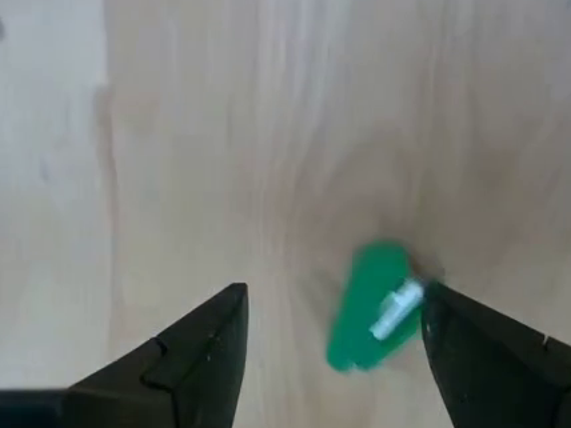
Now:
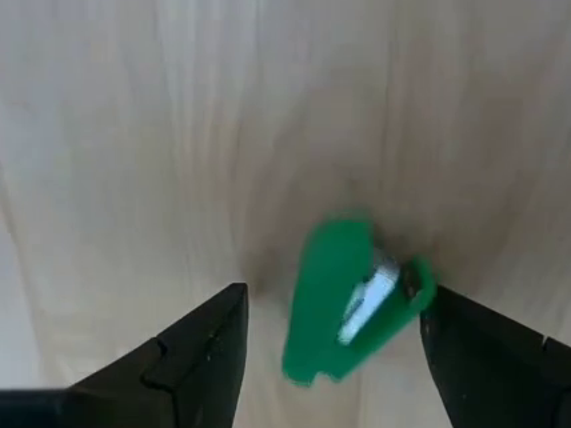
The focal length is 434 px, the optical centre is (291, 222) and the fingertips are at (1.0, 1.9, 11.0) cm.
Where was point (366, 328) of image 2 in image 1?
[396, 328]
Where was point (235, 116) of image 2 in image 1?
[301, 161]
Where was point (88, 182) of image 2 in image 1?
[183, 200]
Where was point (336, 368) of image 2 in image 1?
[369, 359]
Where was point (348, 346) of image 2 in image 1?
[381, 341]
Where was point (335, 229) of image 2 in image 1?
[371, 250]
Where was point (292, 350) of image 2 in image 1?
[335, 343]
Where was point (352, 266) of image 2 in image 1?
[384, 277]
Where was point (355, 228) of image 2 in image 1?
[387, 250]
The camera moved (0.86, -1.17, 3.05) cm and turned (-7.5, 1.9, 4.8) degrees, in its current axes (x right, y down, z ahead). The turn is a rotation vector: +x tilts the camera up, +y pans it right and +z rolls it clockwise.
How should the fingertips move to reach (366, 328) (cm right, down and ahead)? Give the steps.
Match in image 1: (396, 328)
Lens distortion: small
With the camera's turn undone = (396, 328) rotated by (7.5, -1.9, -4.8) degrees = (385, 261)
Shift in y = 261 - 328 = -67 px
Pixels from centre = 261 - 222 = 39 px
Depth = (focal length * move down - pixels from centre * move ahead) / shift = (434 * (-1.17) - 39 * 3.05) / (-67) = (-507.78 - 118.95) / (-67) = -626.73 / (-67) = 9.4 cm
Right of the camera = (x - centre x) * depth / focal length = (366 - 291) * 9.4 / 434 = 1.6 cm
Down from the camera = (y - centre y) * depth / focal length = (328 - 222) * 9.4 / 434 = 2.3 cm
From the fingertips = (right, down, depth) - fingertips = (1.6, 2.3, 9.4) - (1.0, 1.9, 11.0) = (0.6, 0.4, -1.6) cm
Is that point where the fingertips would close? yes
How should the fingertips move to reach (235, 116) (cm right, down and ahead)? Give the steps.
Match in image 1: (301, 161)
Lens distortion: small
With the camera's turn undone = (301, 161) rotated by (7.5, -1.9, -4.8) degrees = (279, 102)
Shift in x = 279 - 235 = 44 px
Pixels from centre = 279 - 291 = -12 px
Depth = (focal length * move right - pixels from centre * move ahead) / shift = (434 * 0.86 - (-12) * 3.05) / 44 = (373.24 - (-36.6)) / 44 = 409.84 / 44 = 9.3 cm
Right of the camera = (x - centre x) * depth / focal length = (235 - 291) * 9.3 / 434 = -1.2 cm
Down from the camera = (y - centre y) * depth / focal length = (116 - 222) * 9.3 / 434 = -2.3 cm
From the fingertips = (right, down, depth) - fingertips = (-1.2, -2.3, 9.3) - (1.0, 1.9, 11.0) = (-2.2, -4.2, -1.7) cm
Is that point where the fingertips would close? no
